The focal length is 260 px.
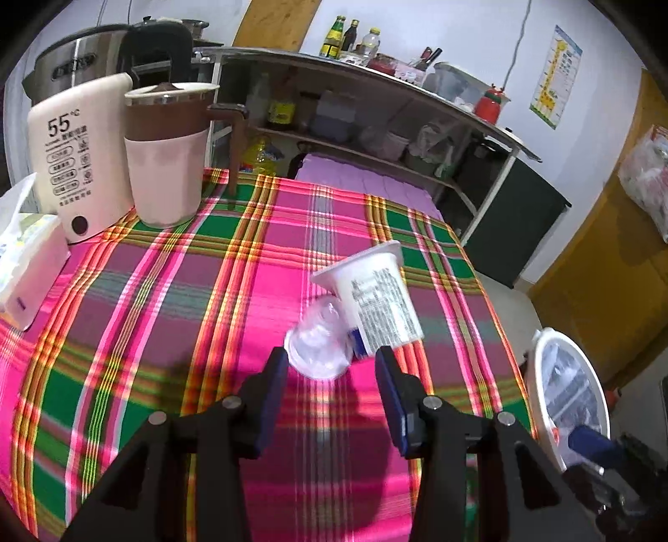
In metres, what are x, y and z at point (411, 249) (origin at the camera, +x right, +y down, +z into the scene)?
(0.095, -0.044, 0.290)

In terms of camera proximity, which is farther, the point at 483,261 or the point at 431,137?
the point at 483,261

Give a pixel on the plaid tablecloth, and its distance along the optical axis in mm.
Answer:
(166, 292), 167 mm

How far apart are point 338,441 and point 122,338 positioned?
0.518 feet

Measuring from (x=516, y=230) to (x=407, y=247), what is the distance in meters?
1.233

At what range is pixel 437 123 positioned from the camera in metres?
0.749

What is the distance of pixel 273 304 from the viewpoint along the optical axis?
188 mm

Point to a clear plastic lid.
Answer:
(319, 343)

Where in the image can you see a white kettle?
[79, 154]

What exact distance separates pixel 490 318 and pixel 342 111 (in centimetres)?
94.5

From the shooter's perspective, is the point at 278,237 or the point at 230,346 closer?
the point at 230,346

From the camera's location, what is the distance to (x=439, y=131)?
76.0 cm

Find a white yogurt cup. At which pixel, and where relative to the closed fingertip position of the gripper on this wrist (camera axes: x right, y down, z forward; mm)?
(378,294), offset (29, -30, 21)

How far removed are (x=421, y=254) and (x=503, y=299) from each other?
1.275 m

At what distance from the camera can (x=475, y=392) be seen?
17.8 centimetres

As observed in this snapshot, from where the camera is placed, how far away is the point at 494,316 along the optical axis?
251mm

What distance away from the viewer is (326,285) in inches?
6.57

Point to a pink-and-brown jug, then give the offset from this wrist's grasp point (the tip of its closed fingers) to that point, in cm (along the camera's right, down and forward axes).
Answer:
(166, 154), offset (-13.3, -14.3, 2.7)

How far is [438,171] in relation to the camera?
97.3cm

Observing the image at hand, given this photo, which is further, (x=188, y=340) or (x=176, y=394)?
(x=188, y=340)

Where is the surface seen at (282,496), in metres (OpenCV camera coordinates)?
(-0.026, 0.113, 0.102)

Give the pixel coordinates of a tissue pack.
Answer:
(25, 259)

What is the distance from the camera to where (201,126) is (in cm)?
16.5
